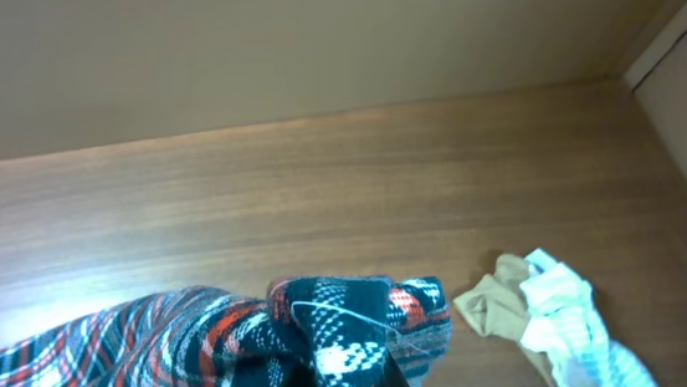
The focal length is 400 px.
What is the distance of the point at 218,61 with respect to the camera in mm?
576

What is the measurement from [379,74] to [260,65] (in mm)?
182

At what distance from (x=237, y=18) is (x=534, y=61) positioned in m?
0.46

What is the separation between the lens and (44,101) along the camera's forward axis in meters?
0.61

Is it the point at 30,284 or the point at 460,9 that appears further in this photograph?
the point at 30,284

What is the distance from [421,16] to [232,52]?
26.4 centimetres

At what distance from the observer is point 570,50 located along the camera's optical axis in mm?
629

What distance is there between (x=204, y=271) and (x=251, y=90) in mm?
285

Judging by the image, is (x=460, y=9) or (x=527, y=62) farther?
(x=527, y=62)

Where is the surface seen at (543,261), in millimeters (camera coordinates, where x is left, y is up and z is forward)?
(-274, -93, 543)

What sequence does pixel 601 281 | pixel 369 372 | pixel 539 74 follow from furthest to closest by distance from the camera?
pixel 539 74, pixel 601 281, pixel 369 372

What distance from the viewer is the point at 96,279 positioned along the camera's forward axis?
1.942ft

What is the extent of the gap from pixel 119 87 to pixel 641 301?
78.7 centimetres

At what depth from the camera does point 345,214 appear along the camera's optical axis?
24.10 inches

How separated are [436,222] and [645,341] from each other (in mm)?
299

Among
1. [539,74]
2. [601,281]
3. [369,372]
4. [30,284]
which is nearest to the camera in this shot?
[369,372]

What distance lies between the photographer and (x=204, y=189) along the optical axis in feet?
2.14

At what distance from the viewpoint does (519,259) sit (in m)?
0.52

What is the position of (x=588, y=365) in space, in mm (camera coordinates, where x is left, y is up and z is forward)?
(-287, -201, 460)

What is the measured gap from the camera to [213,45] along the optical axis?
55.1cm

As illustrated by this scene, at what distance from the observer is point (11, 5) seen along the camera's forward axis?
472 mm

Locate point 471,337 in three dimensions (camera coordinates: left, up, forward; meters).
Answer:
(-0.165, -0.185, 0.511)
